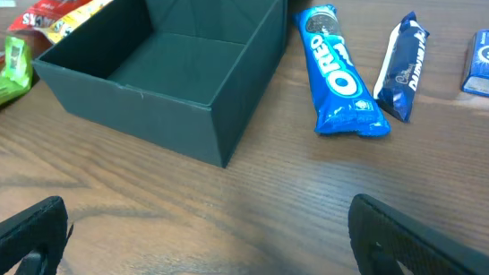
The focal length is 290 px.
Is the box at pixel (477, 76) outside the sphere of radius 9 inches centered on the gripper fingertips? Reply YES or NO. YES
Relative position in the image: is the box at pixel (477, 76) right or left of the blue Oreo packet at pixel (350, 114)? right
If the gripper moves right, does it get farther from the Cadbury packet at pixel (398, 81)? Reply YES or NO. NO
